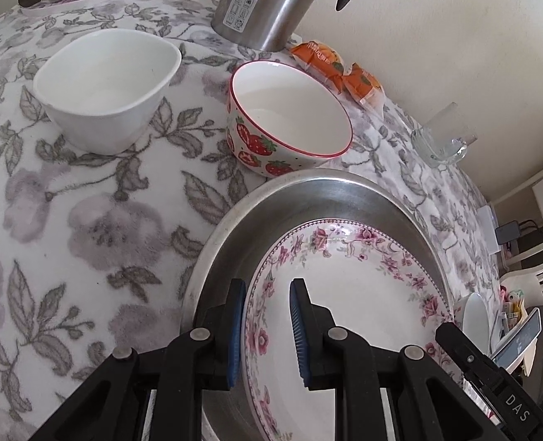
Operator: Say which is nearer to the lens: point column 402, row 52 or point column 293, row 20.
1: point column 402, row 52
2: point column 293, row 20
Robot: 2
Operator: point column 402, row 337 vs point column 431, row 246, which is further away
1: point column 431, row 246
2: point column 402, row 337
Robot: 1
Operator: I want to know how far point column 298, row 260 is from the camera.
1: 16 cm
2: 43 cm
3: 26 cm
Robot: 1
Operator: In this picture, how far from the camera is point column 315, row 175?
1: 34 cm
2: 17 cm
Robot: 2
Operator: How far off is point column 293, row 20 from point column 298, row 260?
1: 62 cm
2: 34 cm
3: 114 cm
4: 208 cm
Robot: 2
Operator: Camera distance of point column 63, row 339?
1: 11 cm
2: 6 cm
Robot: 1
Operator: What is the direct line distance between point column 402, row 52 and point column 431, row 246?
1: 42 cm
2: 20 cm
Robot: 1
